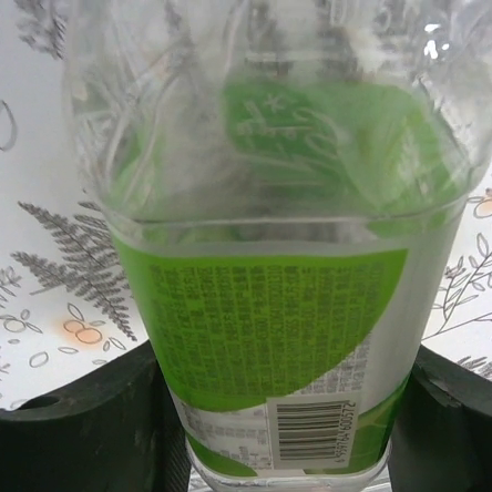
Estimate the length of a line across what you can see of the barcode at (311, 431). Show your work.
Real span ≈ 1.8 cm
Edges: (271, 433), (355, 430)
Apparent span = √((355 − 271)² + (433 − 430)²) = 84 px
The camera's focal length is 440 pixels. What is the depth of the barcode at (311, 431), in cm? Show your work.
Distance = focal length × real span / apparent span = 440 × 1.8 / 84 = 9.4 cm
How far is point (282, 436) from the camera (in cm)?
9.4
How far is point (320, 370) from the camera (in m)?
0.080
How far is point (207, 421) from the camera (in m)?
0.091
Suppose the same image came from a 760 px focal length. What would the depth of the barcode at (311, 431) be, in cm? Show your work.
Distance = focal length × real span / apparent span = 760 × 1.8 / 84 = 16.3 cm
